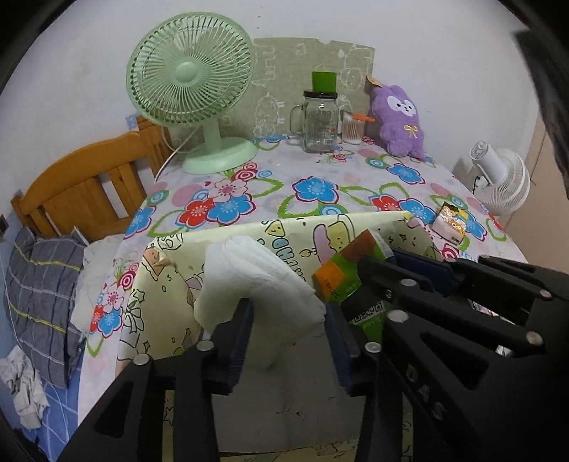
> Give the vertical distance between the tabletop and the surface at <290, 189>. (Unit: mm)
It's 0 mm up.
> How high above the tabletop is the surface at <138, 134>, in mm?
Its height is 101 mm.
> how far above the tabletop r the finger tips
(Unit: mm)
The drop is 64 mm.
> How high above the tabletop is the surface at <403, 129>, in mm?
Its height is 72 mm.
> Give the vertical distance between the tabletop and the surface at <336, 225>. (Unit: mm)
It's 87 mm up.
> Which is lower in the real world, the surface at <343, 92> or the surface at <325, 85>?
It's the surface at <343, 92>.
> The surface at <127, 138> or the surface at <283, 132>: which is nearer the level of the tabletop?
It's the surface at <283, 132>.
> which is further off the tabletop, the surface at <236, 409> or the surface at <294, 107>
It's the surface at <294, 107>.
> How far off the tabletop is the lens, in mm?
It's 182 mm up.
